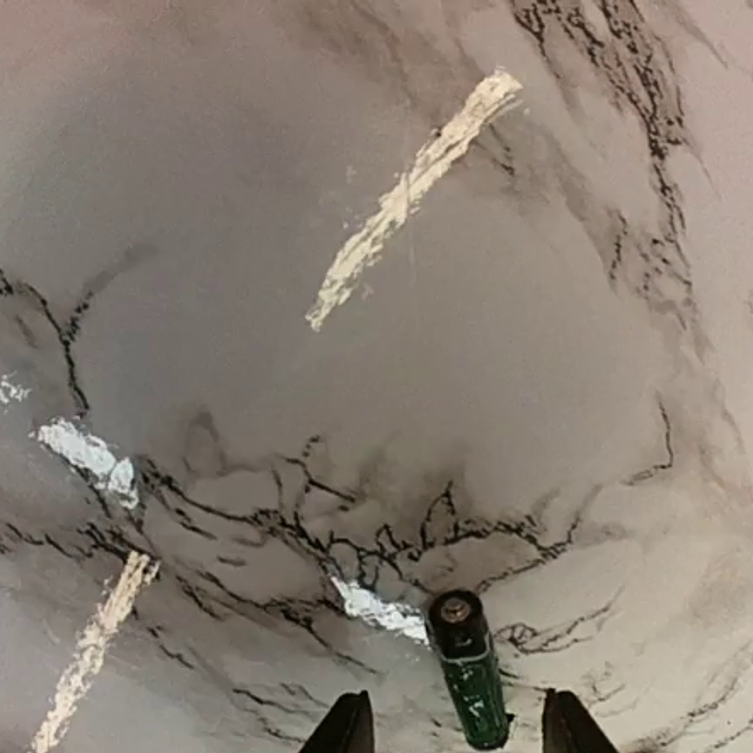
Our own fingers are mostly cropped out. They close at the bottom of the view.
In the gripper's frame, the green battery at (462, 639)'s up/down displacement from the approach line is 0.6 centimeters up.
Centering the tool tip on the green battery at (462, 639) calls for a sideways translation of 0.1 centimeters right.
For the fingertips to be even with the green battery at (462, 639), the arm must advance 1.5 centimeters.
